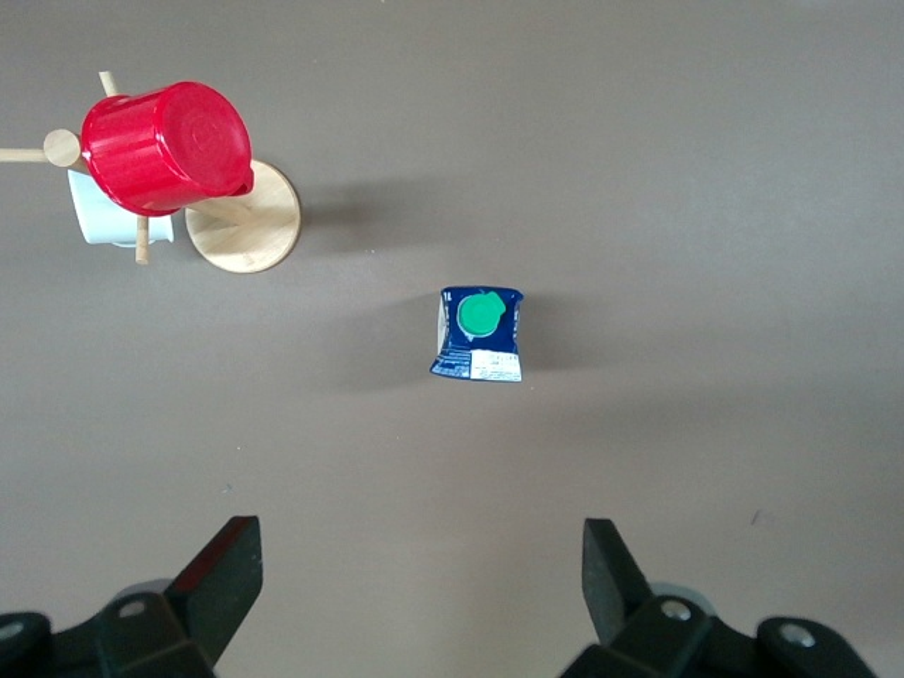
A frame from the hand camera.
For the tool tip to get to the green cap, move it 29 millimetres right, 66 millimetres up and 256 millimetres forward.
